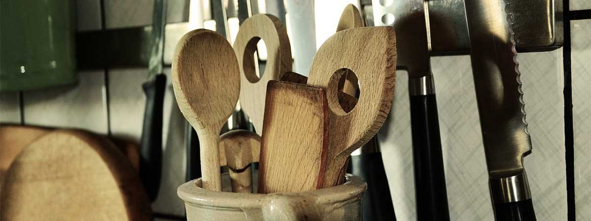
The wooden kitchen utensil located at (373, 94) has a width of 8 cm.
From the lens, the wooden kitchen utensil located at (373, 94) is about 68 cm away.
